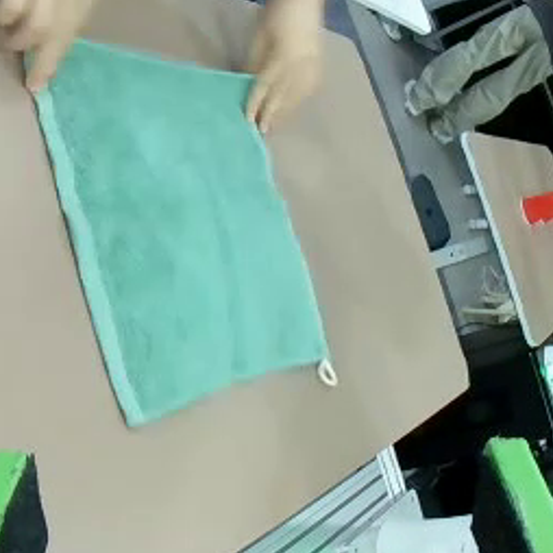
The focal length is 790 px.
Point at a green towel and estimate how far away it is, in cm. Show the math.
Location: (190, 262)
Edge pixels: (136, 52), (224, 387)
Size in pixels = sqrt((224 - 136)^2 + (387 - 52)^2) = 346 px
Actual size: about 33.0 cm
Distance from the camera = focal length * actual size / size in pixels = 790 * 33.0 / 346 = 75.3 cm
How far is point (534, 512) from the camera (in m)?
0.120
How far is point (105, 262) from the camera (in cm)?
62.6
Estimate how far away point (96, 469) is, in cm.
54.8
